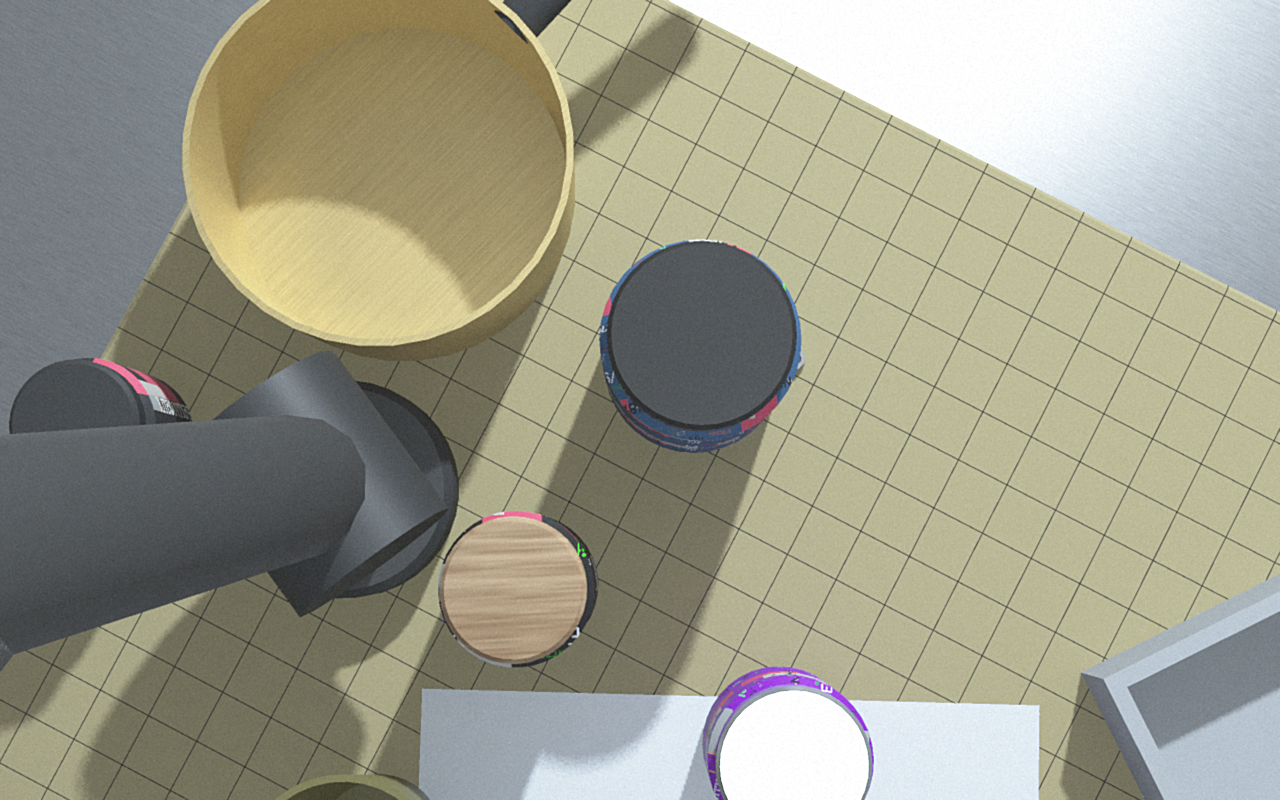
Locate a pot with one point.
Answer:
[384, 168]

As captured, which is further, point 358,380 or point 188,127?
point 358,380

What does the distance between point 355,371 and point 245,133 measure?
4.93 inches

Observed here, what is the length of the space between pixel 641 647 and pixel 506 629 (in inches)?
4.93

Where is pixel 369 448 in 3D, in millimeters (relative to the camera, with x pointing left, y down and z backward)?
(111, 20, -783)

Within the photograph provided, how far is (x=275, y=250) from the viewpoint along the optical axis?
36.14 inches

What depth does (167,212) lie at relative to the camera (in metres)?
1.784

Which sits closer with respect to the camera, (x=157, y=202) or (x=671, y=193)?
(x=671, y=193)

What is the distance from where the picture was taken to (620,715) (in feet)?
2.967

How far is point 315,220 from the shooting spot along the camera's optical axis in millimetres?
919

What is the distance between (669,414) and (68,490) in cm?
32.8

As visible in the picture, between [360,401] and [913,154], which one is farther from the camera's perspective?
[913,154]

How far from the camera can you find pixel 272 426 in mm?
708

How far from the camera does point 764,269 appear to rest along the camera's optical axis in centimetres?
78.9

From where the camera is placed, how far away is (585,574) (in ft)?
2.656

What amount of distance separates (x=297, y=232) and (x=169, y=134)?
0.929m

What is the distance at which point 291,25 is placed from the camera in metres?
0.874

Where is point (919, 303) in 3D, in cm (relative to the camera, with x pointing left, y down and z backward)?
(-13.4, -4.6, -92.0)
